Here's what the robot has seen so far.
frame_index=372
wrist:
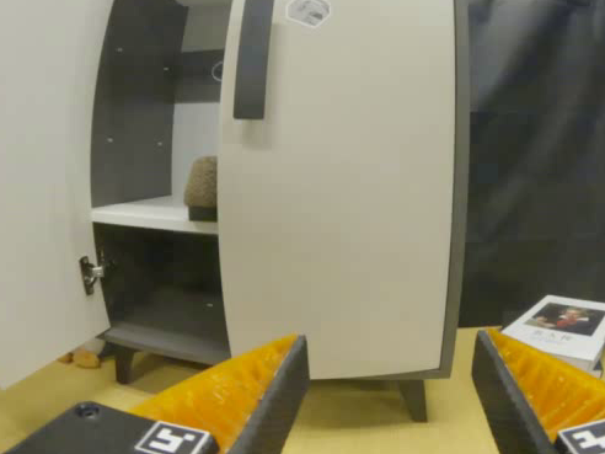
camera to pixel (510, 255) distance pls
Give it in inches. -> The distance from the camera to pixel (510, 255) is 36.7 inches.
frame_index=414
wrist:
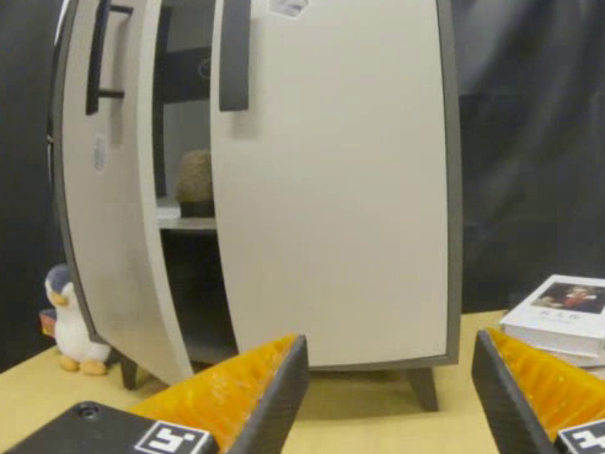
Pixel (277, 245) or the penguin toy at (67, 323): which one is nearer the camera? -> Between pixel (277, 245) and the penguin toy at (67, 323), the lens is nearest to pixel (277, 245).
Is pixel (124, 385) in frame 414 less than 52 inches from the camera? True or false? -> True
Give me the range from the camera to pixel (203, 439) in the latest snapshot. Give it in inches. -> Pixel (203, 439) in the latest snapshot appears at a camera distance of 3.1 inches.
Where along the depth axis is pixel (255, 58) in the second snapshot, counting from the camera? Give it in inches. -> The range from the camera to pixel (255, 58) in the second snapshot is 14.7 inches.
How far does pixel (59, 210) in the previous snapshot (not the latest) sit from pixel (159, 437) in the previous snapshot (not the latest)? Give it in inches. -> The real-world distance between pixel (159, 437) in the previous snapshot (not the latest) and pixel (59, 210) in the previous snapshot (not the latest) is approximately 18.7 inches.
